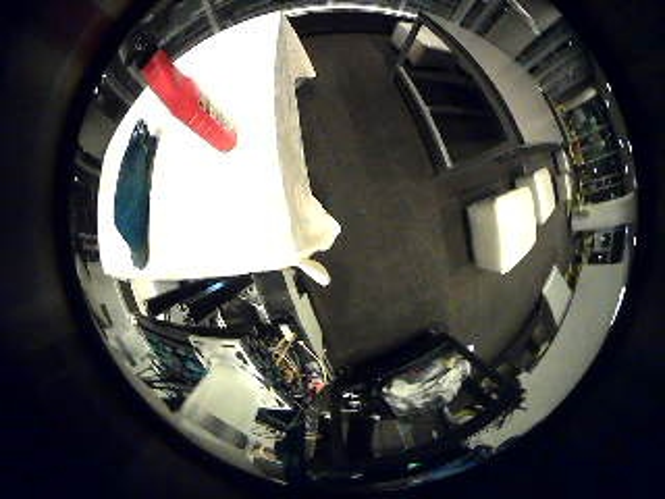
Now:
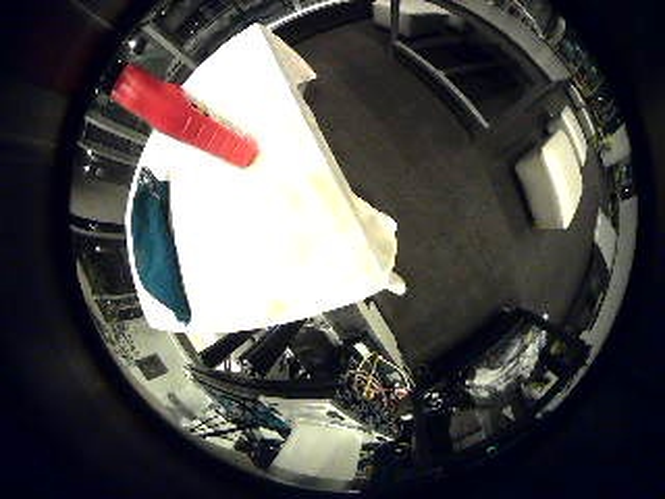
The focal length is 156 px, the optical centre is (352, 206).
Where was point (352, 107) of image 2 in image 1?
[337, 113]
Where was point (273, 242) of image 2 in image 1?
[227, 211]
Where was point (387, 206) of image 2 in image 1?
[337, 210]
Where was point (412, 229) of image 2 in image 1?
[356, 237]
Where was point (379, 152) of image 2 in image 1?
[346, 162]
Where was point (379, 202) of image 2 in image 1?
[329, 204]
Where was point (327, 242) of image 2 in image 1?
[263, 220]
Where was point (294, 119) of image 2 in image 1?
[267, 125]
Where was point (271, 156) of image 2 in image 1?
[245, 149]
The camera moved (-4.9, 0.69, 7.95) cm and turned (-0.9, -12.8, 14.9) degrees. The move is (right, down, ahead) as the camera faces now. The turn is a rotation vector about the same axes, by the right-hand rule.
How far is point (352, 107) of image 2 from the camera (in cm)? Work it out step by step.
In image 1: (337, 113)
Lens distortion: too large to triangulate
Depth by eye ≈ 92.2 cm
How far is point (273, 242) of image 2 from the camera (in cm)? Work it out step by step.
In image 1: (227, 211)
Lens distortion: too large to triangulate
Depth by eye ≈ 17.7 cm
